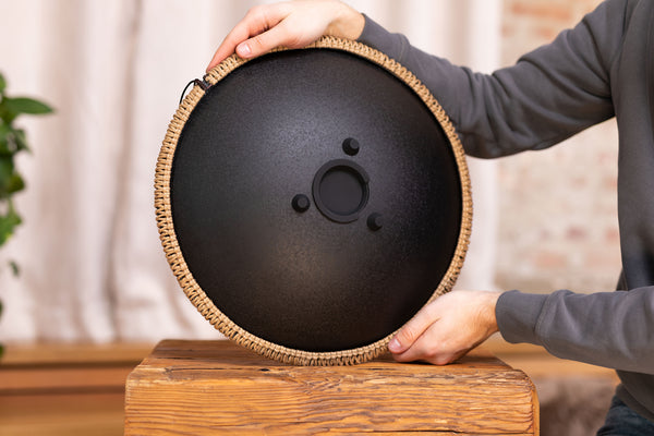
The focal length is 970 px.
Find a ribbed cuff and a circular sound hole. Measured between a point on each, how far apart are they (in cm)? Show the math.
Ribbed cuff: pixel (519, 316), depth ≈ 113.0 cm
Circular sound hole: pixel (340, 190), depth ≈ 110.5 cm
Difference in the image plane ≈ 25.4 cm
Depth difference = 113.0 - 110.5 = 2.5 cm
Straight-line distance = √(difference in the image plane² + depth difference²) = √(25.4² + 2.5²) = 25.5 cm
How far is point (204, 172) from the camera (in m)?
1.090
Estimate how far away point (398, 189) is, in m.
1.125
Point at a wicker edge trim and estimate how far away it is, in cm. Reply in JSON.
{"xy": [201, 294], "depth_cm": 109.9}
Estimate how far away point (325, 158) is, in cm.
109.6
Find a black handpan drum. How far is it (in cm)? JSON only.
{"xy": [312, 201], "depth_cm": 109.0}
